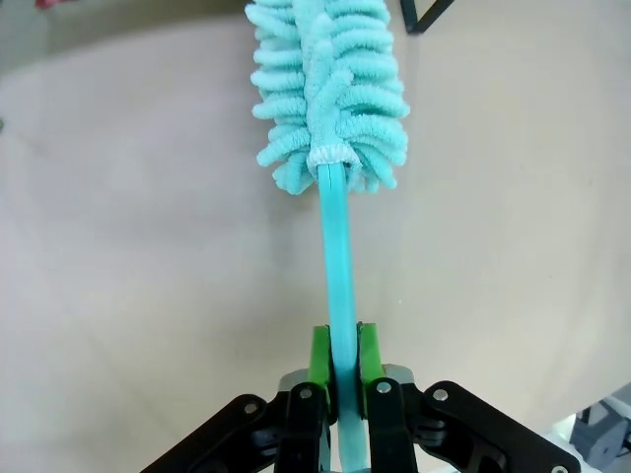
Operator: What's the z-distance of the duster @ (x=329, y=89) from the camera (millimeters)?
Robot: 118
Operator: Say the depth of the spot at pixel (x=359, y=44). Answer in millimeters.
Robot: 122
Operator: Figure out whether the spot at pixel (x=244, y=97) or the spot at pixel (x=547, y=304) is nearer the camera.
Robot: spot at pixel (x=244, y=97)
